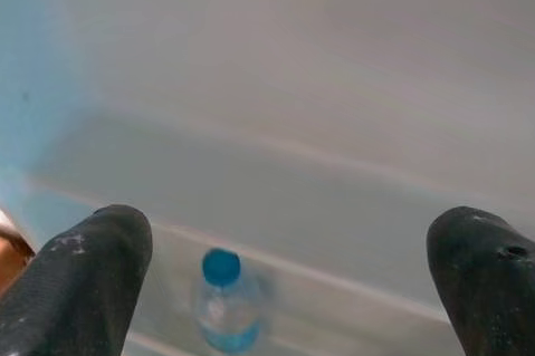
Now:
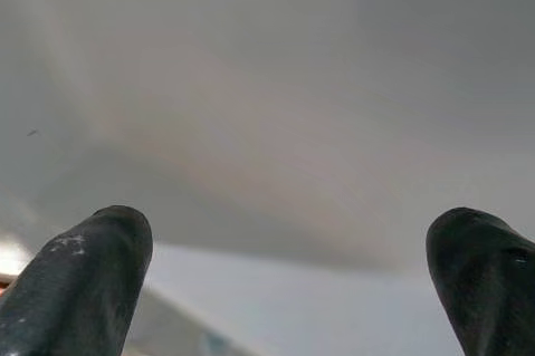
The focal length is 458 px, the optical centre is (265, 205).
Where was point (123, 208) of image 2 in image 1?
on the gripper
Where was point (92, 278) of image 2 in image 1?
on the gripper
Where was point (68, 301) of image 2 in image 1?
on the gripper
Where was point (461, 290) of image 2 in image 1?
on the gripper
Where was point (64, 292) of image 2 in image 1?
on the gripper
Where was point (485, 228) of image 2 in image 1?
on the gripper
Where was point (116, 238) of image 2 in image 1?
on the gripper
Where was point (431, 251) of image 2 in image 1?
on the gripper
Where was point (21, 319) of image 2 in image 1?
on the gripper
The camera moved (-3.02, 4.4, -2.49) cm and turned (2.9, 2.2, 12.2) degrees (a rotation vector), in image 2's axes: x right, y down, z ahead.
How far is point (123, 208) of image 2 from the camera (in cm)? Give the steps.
Same point in image 1: it moves with the camera, so can't triangulate
Estimated depth ~ 9.6 cm
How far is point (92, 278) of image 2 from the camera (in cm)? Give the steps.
Same point in image 1: it moves with the camera, so can't triangulate
Estimated depth ~ 6.9 cm
